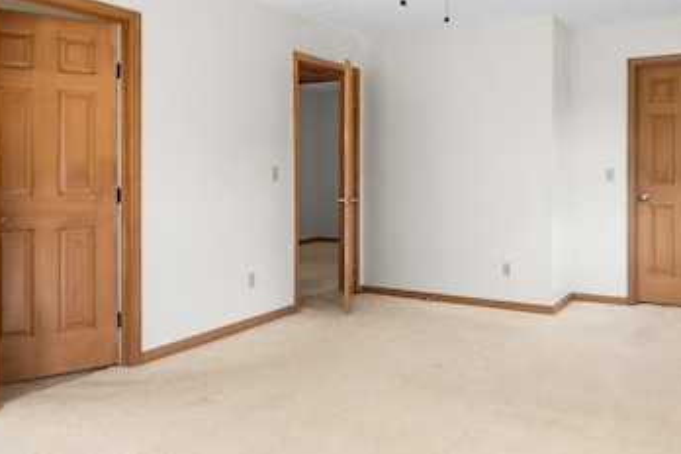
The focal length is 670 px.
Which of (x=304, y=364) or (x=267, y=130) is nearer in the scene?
(x=304, y=364)

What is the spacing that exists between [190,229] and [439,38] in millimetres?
2758

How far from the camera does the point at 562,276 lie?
5.45 meters

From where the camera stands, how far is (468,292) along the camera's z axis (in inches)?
224

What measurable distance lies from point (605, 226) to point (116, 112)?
388cm

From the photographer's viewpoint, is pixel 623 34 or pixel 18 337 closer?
pixel 18 337

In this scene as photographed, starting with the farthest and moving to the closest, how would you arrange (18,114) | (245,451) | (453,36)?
(453,36), (18,114), (245,451)

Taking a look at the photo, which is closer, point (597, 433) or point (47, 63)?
point (597, 433)

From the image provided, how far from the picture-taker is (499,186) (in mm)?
5468

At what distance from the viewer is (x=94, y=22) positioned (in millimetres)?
3994

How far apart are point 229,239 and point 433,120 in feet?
7.08

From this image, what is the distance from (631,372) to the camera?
364cm

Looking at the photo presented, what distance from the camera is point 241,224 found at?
4811 millimetres

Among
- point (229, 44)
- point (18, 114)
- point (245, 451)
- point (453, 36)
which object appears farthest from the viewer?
point (453, 36)

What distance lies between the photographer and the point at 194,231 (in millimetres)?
4460

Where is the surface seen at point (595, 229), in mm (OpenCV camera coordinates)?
(2188, 25, 5552)

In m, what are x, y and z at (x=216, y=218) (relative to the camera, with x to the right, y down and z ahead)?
(-0.82, -0.06, 4.61)

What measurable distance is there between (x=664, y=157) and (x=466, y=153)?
1626mm

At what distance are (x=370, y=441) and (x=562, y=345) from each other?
196cm

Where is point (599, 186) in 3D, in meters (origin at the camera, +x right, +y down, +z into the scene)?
(2.20, -0.34, 5.51)

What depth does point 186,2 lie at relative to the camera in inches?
170

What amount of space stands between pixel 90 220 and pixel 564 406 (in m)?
2.80

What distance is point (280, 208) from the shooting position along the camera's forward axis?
5162 mm
